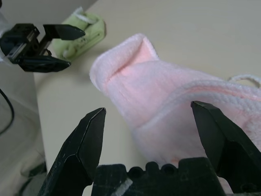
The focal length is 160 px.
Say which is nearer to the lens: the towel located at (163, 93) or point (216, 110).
Point (216, 110) is the nearer one.
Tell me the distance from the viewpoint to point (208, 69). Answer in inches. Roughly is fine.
That's 8 in.
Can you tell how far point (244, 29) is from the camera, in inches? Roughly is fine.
Maybe 9 in.
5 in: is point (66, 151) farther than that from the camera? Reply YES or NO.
NO
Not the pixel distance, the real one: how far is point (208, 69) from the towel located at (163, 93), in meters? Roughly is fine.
About 0.07 m, straight-line.
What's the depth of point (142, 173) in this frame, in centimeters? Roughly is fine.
Maybe 6 cm.
